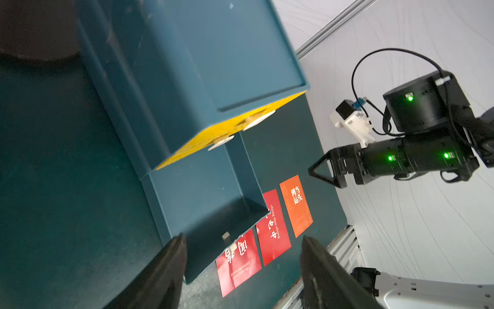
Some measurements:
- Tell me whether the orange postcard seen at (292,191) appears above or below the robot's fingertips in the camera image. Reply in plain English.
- In the camera image, the orange postcard seen at (292,191) is above the robot's fingertips.
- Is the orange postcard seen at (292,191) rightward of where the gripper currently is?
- yes
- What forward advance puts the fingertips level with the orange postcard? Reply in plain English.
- Roughly 334 millimetres.
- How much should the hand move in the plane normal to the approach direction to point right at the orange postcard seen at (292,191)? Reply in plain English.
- Go 138 millimetres to the right and 240 millimetres down.
